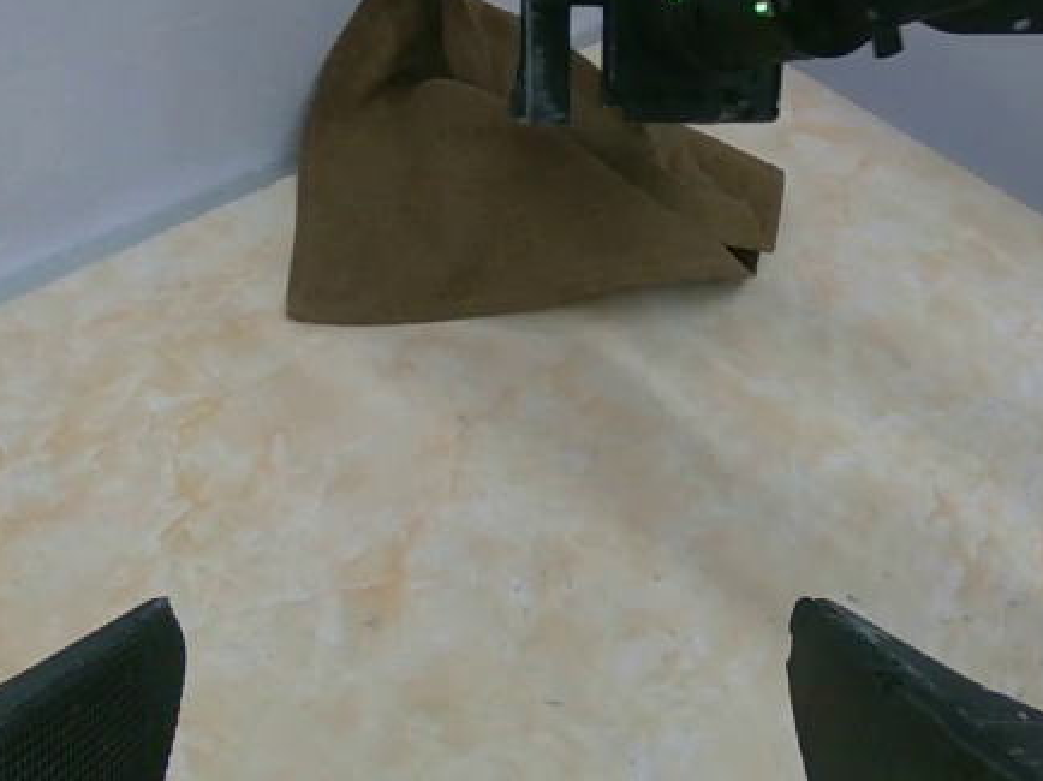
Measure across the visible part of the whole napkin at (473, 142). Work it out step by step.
Physical size ≈ 26.7 cm
Endpoints: (301, 142), (722, 142)
Apparent size = 722 - 301 = 421 px
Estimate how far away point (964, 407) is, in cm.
57.6
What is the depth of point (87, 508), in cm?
46.3
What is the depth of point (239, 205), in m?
0.60
